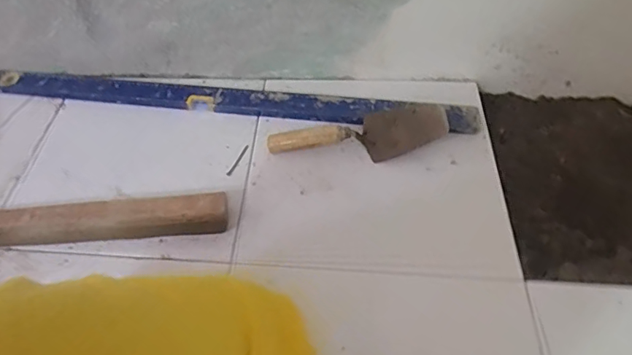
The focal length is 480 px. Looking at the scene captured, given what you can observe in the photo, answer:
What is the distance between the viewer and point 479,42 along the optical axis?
85.6 cm

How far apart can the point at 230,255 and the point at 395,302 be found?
243 millimetres

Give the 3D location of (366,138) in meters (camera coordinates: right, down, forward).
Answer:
(0.084, -0.067, 0.820)

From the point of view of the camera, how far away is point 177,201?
0.73m

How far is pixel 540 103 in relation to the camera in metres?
0.93

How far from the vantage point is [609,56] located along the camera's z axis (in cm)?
86.6

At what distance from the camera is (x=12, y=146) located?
85.6 cm

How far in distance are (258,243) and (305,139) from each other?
190 millimetres

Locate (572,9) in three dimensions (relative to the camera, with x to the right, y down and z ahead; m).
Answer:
(0.425, -0.281, 0.816)

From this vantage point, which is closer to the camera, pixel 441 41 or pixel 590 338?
pixel 590 338

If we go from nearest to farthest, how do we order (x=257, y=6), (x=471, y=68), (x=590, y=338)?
1. (x=590, y=338)
2. (x=257, y=6)
3. (x=471, y=68)

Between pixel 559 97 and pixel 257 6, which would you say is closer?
pixel 257 6

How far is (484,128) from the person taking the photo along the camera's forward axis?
830 millimetres

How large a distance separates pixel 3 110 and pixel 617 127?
3.792 ft

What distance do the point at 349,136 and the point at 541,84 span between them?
0.39 metres

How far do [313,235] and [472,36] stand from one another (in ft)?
1.48

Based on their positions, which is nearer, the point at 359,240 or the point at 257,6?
the point at 359,240

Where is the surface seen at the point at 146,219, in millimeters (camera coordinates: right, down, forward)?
(-253, 61, 701)

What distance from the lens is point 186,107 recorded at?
88.5 cm

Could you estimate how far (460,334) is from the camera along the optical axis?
0.65 metres

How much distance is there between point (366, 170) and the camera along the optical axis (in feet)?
2.62

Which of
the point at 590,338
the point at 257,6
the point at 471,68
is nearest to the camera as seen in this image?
the point at 590,338

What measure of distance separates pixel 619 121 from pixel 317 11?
0.56 metres
